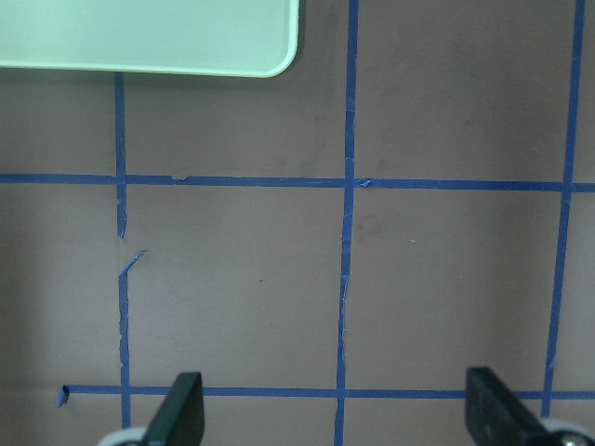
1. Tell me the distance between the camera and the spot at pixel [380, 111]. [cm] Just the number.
45
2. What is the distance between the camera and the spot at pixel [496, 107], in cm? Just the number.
45
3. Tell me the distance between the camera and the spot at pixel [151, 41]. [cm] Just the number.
44
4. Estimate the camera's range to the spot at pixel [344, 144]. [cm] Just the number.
46
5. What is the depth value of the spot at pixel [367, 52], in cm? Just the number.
44
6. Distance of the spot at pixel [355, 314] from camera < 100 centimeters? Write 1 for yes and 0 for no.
1
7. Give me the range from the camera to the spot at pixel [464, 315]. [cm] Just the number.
48
